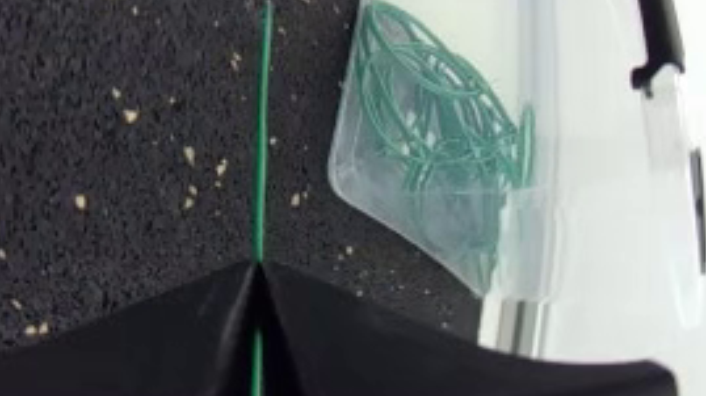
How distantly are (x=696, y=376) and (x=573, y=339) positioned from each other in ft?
0.435

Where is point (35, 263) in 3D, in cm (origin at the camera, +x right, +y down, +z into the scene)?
(-10.3, 2.4, 17.6)

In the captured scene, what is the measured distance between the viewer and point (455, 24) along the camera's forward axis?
0.288 metres

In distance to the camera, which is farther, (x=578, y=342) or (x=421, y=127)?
(x=578, y=342)

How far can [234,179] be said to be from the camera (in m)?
0.256

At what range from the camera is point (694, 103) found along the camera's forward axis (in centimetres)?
55.6

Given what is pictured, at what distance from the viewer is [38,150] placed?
17.9cm

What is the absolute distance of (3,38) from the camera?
0.168 m

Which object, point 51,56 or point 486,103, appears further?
point 486,103

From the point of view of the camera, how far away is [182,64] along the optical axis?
234 mm

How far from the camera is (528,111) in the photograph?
23.8 cm

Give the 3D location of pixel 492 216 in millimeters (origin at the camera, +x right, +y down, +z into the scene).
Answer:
(72, 11, 306)

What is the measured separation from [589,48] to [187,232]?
17.7 cm

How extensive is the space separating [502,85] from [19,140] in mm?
194

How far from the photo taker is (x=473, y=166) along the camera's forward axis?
25.8 centimetres

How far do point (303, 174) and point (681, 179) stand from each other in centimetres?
17.7

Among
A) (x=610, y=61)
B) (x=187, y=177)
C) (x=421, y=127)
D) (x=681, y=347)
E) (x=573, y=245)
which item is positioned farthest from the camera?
(x=681, y=347)

